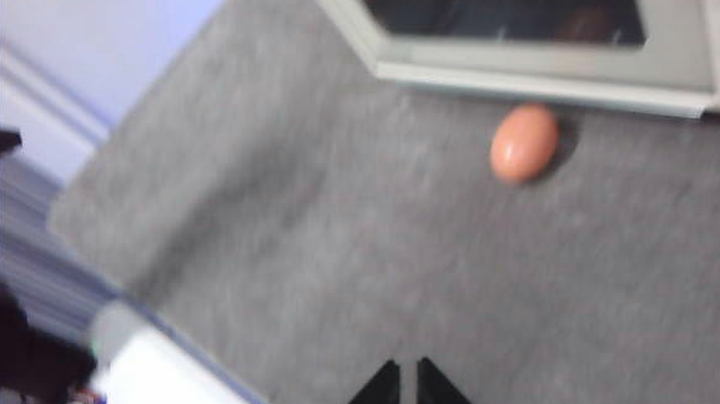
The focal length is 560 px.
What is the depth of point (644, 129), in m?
0.380
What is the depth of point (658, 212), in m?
0.345
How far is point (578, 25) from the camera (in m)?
0.340
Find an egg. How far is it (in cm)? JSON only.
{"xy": [527, 136], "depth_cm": 38.6}
